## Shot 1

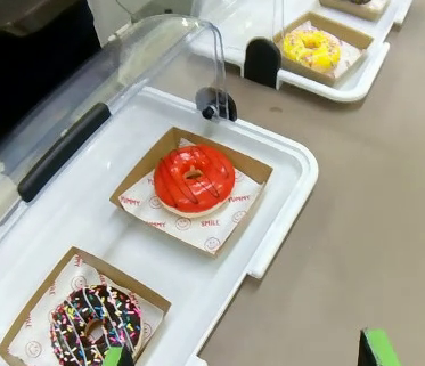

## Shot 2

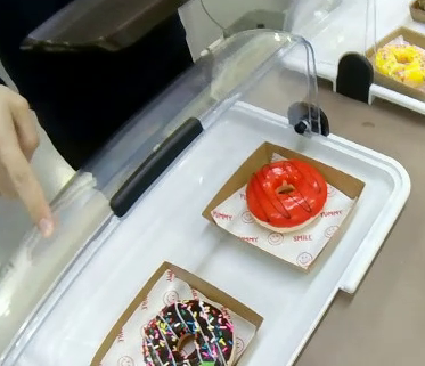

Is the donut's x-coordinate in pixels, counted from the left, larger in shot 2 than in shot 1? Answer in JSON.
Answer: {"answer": "yes"}
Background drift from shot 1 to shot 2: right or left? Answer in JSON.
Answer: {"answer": "right"}
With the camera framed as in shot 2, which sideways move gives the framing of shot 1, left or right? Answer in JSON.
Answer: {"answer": "right"}
